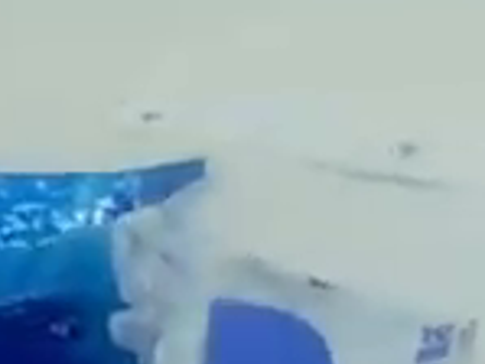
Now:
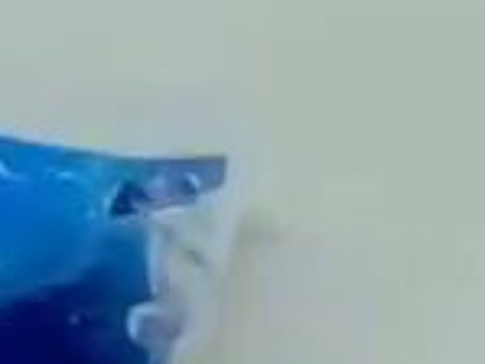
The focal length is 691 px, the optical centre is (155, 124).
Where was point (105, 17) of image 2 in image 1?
out of view
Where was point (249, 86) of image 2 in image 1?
out of view
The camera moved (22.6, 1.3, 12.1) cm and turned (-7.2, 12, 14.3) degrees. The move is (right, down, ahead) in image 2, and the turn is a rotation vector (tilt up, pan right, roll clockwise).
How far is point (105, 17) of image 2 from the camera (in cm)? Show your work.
Same point in image 1: out of view, so can't triangulate
Estimated depth: about 25.3 cm
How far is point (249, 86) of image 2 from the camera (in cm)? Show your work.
Same point in image 1: out of view, so can't triangulate
Estimated depth: about 20.4 cm
